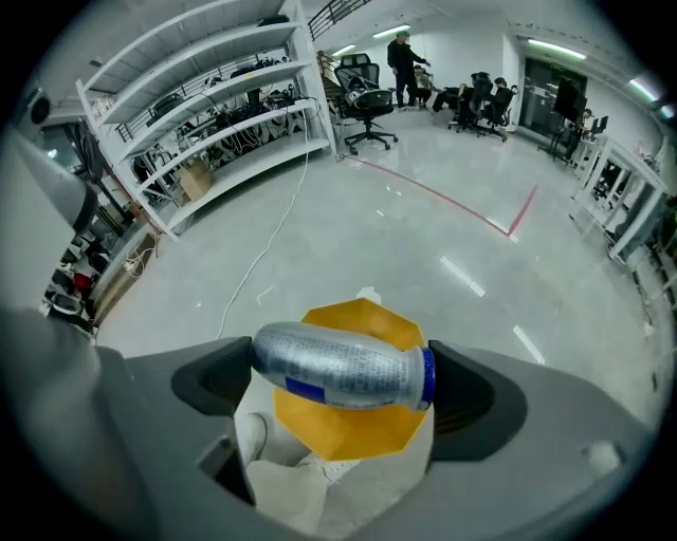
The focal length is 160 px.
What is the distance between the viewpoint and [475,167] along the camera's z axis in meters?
1.025

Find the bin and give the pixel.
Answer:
[349, 428]

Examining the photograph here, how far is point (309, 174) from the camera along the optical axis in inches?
52.71

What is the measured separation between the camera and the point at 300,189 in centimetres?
116.7

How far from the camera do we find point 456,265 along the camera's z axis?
538mm

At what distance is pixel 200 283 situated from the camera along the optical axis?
748 millimetres

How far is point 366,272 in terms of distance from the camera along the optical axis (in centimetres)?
60.0

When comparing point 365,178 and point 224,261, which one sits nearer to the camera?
point 224,261

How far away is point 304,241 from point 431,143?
204.6cm

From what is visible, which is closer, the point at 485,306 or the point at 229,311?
the point at 485,306

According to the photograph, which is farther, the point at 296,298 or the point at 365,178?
the point at 365,178

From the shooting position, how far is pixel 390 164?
3.938ft

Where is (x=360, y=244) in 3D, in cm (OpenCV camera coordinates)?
(9.0, -9.0, 69.3)

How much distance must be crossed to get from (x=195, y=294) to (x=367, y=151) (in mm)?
1955

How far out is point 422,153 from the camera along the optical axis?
130.5cm

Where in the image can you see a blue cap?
[427, 378]

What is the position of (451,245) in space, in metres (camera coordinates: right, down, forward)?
(0.473, -0.083, 0.596)

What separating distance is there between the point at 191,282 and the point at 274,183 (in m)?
1.131

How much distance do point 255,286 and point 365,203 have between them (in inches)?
28.69
